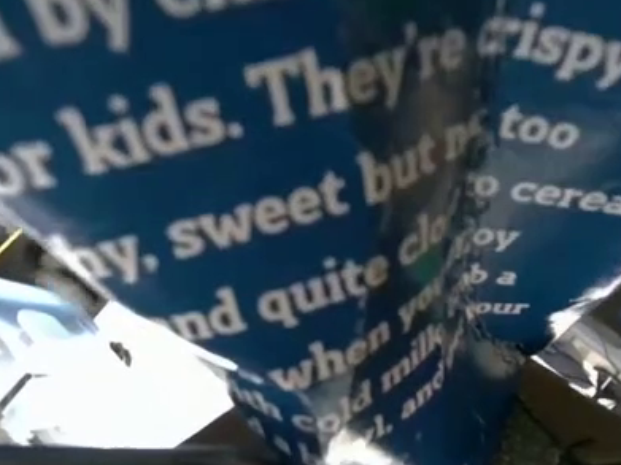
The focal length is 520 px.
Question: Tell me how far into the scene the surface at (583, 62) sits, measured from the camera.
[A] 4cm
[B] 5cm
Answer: [B]

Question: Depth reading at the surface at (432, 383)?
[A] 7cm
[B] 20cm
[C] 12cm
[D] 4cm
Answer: [A]

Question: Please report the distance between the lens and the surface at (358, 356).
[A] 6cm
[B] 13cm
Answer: [A]

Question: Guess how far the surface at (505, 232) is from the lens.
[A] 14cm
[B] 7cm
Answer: [B]

